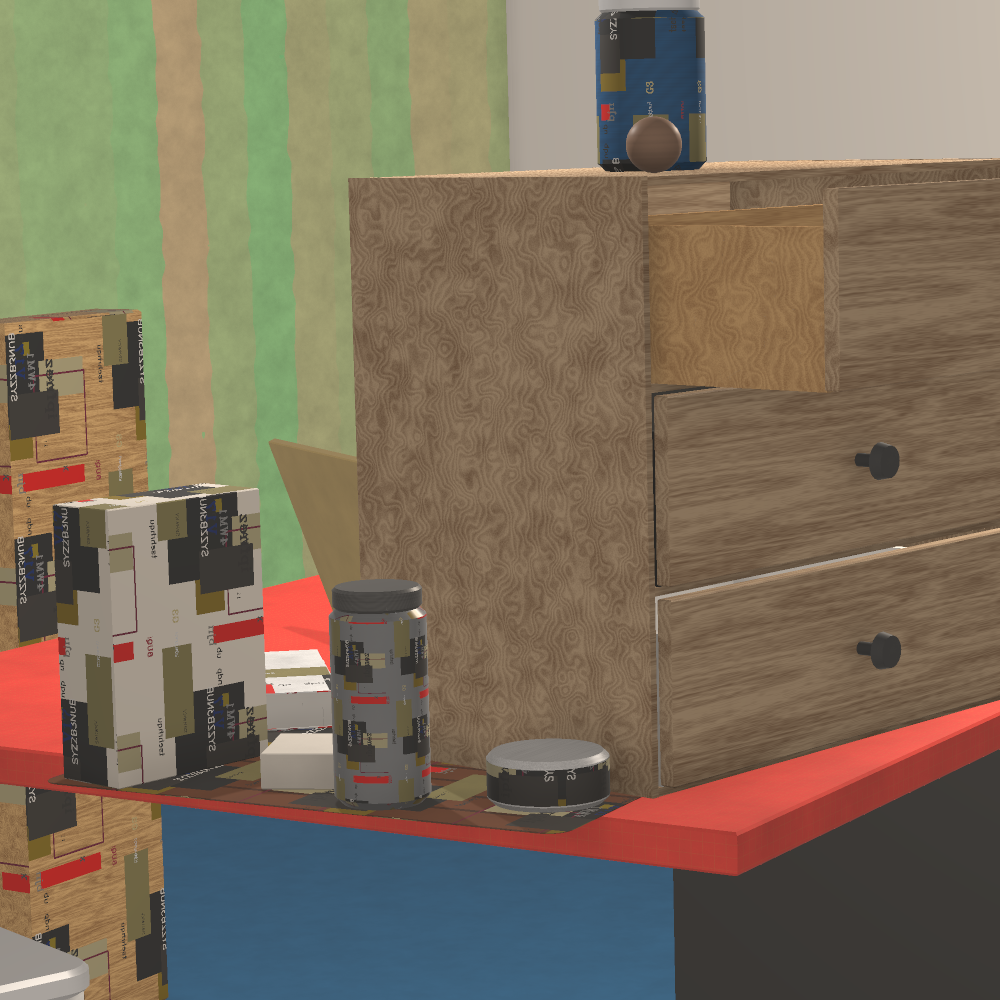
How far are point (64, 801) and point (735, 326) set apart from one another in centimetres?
261.3

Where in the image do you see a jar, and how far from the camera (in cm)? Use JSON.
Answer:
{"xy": [650, 76], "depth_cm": 220.3}

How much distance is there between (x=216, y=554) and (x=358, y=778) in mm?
235

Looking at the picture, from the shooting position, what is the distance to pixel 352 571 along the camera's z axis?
8.758ft

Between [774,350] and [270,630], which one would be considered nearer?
[774,350]

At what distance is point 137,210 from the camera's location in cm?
601.7

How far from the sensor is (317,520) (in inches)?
106.02

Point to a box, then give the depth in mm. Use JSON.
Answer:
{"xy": [160, 633], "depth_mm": 2172}

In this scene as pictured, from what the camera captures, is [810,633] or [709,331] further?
[810,633]

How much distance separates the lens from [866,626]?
2.236 m

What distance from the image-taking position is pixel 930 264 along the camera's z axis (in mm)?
2015

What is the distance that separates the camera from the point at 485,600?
217.0 cm

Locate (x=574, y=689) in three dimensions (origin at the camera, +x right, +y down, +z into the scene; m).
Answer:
(0.052, 0.133, 2.122)

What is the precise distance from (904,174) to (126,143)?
3.744 m

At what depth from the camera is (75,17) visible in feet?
19.337

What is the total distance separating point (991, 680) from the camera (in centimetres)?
236.5

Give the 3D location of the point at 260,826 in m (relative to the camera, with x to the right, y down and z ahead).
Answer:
(-0.458, 0.624, 5.792)

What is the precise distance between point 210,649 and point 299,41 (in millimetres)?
4155

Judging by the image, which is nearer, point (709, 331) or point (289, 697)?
point (709, 331)
